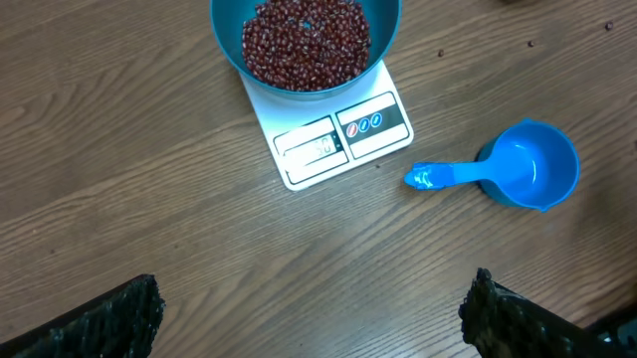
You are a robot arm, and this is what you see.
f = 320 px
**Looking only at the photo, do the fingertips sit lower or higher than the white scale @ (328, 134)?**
lower

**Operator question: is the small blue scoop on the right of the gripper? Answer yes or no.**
yes

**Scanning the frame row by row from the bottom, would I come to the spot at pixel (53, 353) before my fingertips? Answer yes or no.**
yes

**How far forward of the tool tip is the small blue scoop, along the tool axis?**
approx. 26.3 cm

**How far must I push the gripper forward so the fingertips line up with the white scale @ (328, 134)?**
approx. 26.8 cm

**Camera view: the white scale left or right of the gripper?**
right

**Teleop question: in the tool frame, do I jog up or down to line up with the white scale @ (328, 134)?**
down

